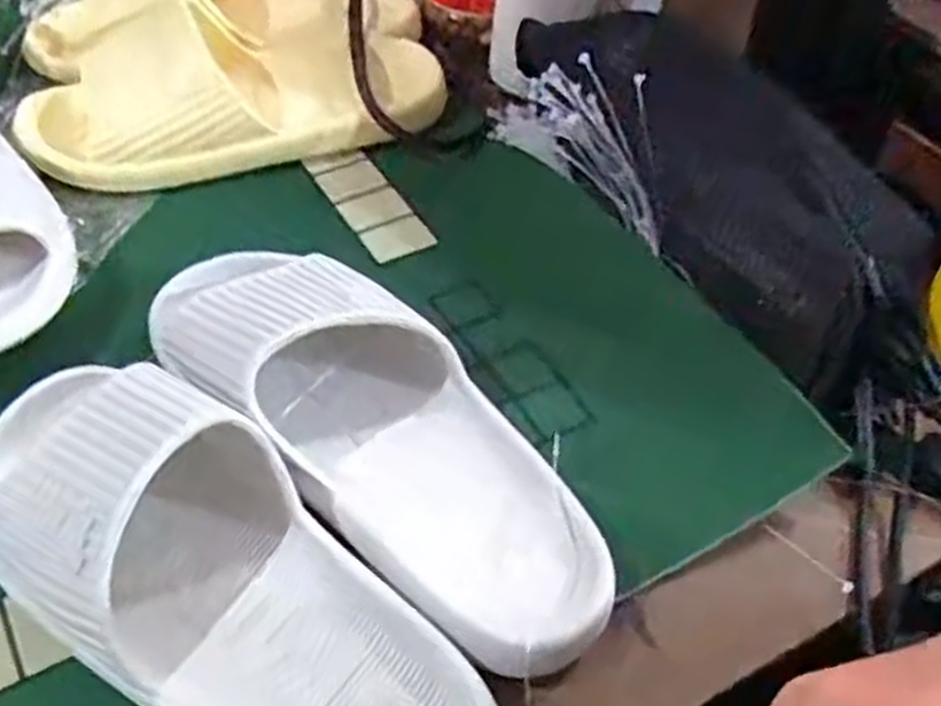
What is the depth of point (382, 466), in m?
0.352
